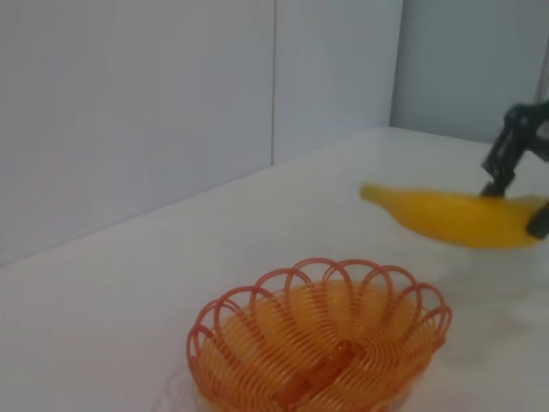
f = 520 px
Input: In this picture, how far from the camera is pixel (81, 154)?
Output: around 48.5 cm
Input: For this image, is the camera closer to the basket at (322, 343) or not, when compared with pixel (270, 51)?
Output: yes
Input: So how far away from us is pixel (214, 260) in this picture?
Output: around 48.2 cm
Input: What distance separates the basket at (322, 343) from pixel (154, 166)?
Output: around 29.1 cm
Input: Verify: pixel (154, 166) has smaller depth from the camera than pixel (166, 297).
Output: no
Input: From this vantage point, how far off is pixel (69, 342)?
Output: around 37.1 cm
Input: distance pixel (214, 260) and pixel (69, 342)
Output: around 15.0 cm
